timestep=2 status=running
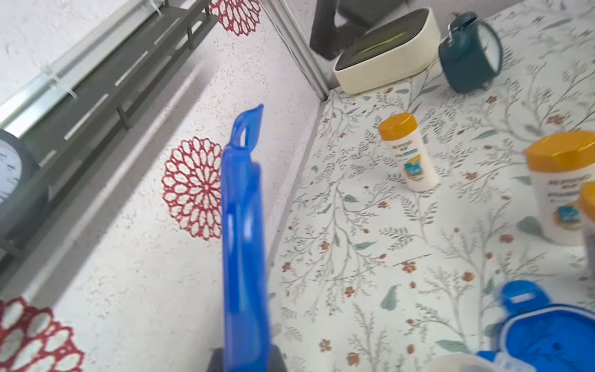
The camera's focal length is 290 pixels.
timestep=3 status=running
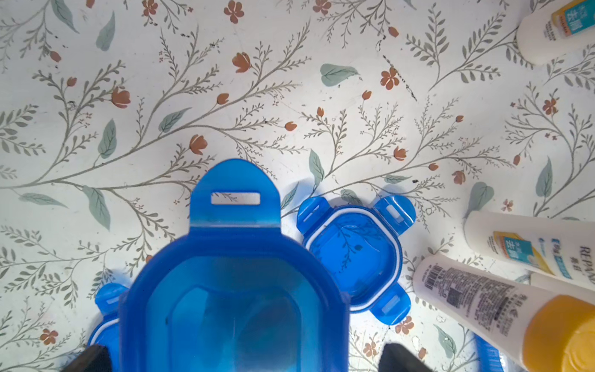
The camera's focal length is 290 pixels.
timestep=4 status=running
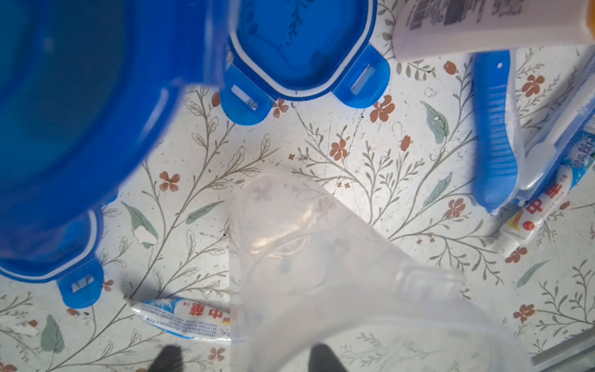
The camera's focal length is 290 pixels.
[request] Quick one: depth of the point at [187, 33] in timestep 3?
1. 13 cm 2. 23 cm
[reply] 2
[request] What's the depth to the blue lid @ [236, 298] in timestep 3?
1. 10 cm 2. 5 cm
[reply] 1
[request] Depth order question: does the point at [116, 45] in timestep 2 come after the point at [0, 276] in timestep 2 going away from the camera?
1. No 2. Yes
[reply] 2
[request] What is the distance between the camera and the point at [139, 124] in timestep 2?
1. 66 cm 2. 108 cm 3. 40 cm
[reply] 3
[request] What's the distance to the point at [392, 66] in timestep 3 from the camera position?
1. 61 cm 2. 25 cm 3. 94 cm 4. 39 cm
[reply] 2
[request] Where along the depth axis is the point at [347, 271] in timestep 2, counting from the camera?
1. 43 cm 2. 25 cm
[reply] 1
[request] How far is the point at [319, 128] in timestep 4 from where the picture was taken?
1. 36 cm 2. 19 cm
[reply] 2
